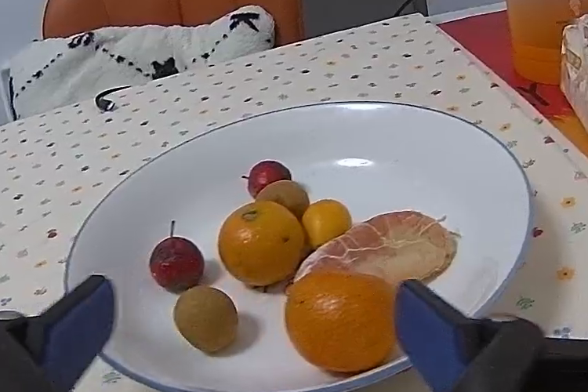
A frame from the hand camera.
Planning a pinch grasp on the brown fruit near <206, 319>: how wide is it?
The breadth of the brown fruit near <206, 319> is about 2.9 centimeters.

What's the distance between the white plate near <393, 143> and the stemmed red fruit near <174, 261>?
Measured point to point, the white plate near <393, 143> and the stemmed red fruit near <174, 261> are 13.1 centimeters apart.

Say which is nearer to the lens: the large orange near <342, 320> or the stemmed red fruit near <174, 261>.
Between the large orange near <342, 320> and the stemmed red fruit near <174, 261>, the lens is nearest to the large orange.

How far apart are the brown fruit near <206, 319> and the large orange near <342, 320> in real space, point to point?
The large orange near <342, 320> lies at a distance from the brown fruit near <206, 319> of about 6.1 centimeters.

